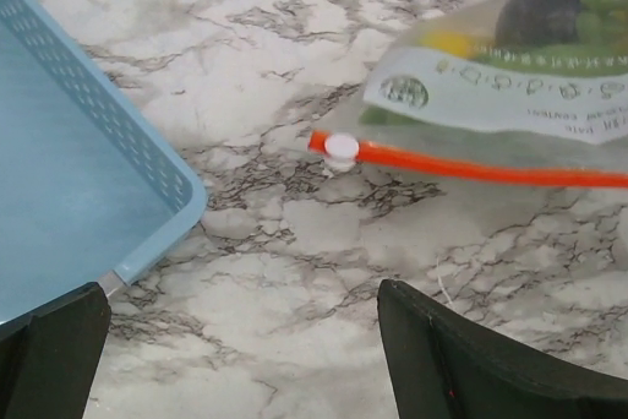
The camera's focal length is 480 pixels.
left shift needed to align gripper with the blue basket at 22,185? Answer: Yes.
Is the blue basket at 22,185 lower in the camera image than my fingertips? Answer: No.
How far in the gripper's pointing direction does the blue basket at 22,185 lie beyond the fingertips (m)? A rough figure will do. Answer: About 0.16 m.
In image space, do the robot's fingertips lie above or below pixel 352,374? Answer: Above.
